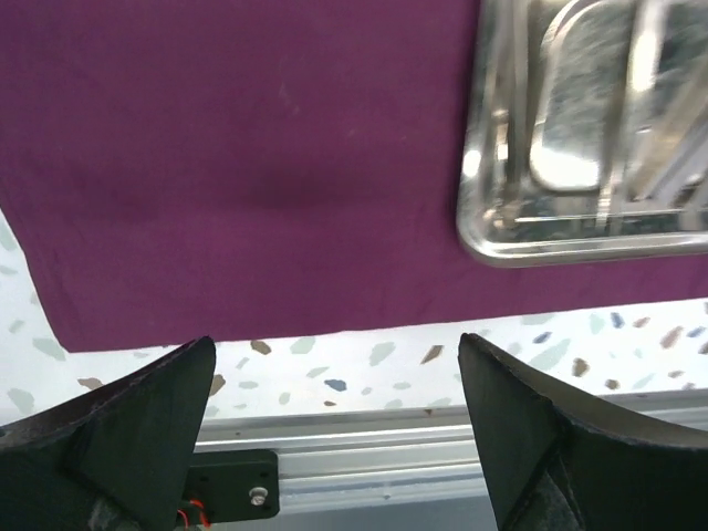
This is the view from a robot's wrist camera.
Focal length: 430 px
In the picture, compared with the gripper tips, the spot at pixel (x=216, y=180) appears higher.
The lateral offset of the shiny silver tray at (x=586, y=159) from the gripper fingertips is 12.6 cm right.
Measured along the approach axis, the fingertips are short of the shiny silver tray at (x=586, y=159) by 10.9 cm.
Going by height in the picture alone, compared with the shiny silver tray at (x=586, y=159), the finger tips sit lower.
